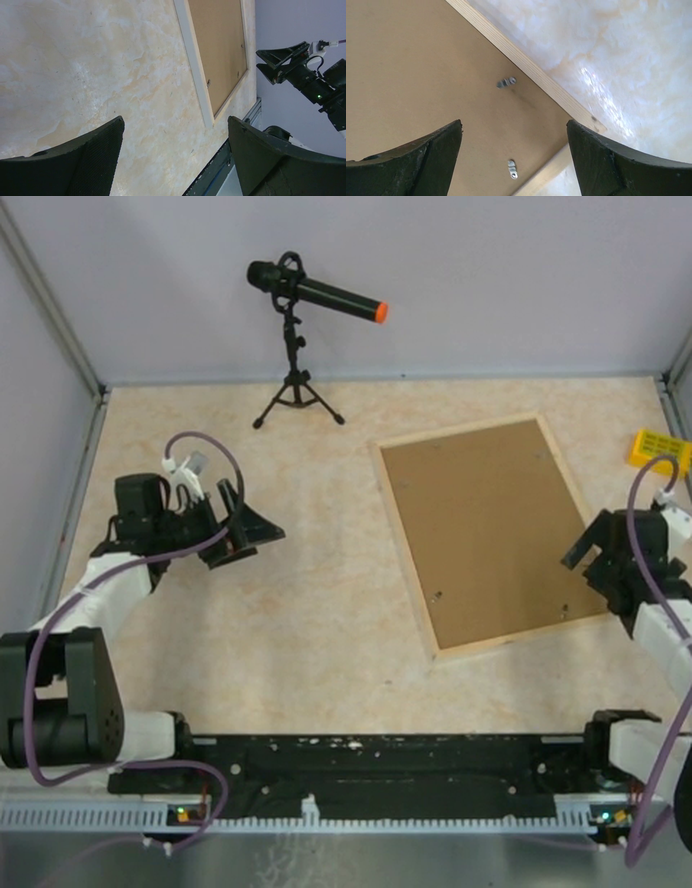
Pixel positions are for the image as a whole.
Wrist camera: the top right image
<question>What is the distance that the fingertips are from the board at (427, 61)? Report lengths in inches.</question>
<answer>About 6.0 in.</answer>
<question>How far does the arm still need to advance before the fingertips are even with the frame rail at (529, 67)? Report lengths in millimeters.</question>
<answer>About 72 mm.</answer>
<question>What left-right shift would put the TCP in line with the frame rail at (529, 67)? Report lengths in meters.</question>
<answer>Right 0.016 m.</answer>
